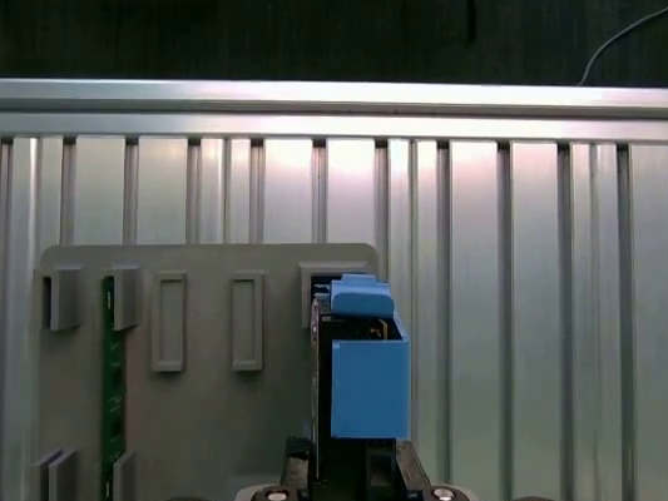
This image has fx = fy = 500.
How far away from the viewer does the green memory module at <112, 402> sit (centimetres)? 27.9 centimetres
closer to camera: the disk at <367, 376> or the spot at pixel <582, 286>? the disk at <367, 376>
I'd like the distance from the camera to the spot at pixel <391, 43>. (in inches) 45.7 inches
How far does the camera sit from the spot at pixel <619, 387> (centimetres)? 32.3 centimetres
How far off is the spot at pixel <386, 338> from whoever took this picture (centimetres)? 13.7 centimetres
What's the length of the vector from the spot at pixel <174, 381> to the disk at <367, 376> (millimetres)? 208 millimetres
